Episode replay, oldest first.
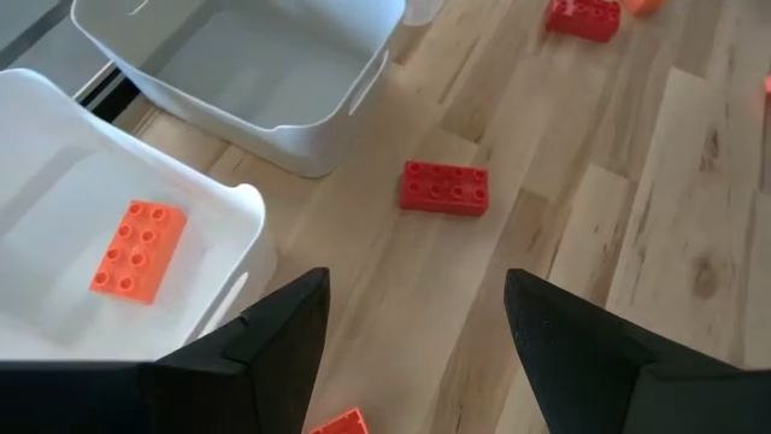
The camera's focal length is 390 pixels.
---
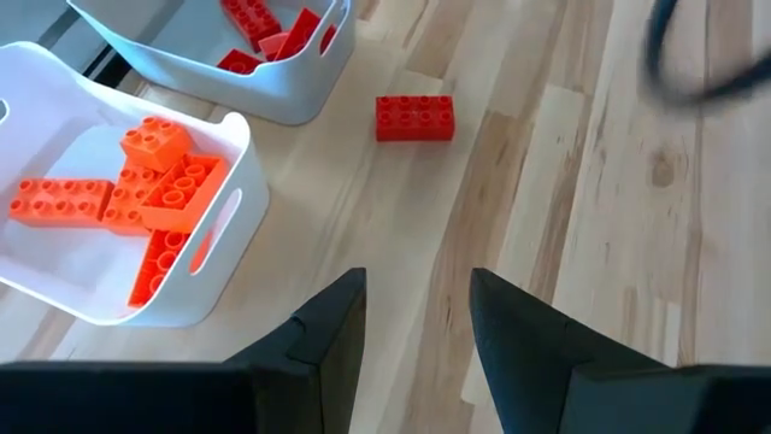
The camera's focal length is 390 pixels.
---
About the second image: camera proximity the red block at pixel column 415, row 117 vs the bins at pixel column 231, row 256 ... The bins
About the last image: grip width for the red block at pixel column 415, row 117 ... 0.04 meters
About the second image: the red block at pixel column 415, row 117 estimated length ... 0.06 meters
